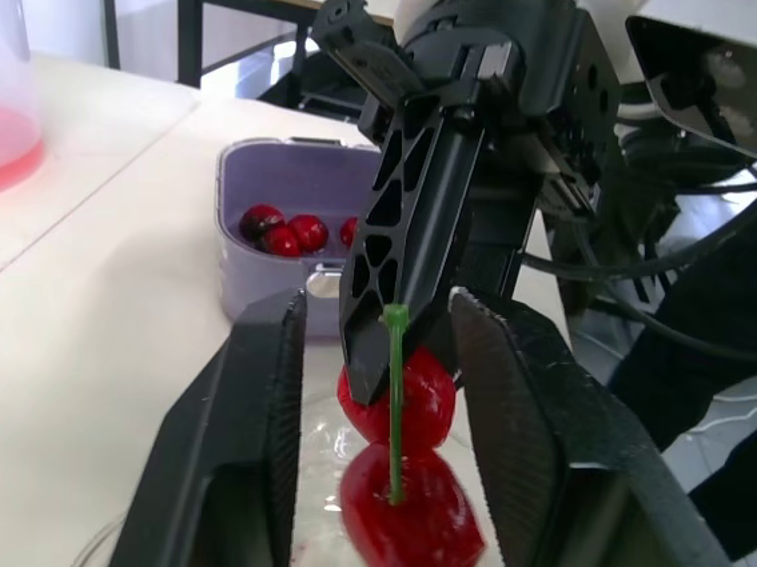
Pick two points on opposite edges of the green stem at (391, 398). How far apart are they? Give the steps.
Actual size ≈ 3.8 cm
Endpoints: (388, 499), (395, 303)
Size in the image = √((395 - 388)² + (499 - 303)²) = 196 px
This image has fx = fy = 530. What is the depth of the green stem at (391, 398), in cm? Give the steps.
Depth = focal length · actual size / size in the image = 530 · 3.8 / 196 = 10.3 cm
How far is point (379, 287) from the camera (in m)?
0.11
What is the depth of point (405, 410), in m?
0.11
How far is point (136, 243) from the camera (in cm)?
38.7
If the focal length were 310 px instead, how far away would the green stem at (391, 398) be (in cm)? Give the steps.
Depth = focal length · actual size / size in the image = 310 · 3.8 / 196 = 6.0 cm
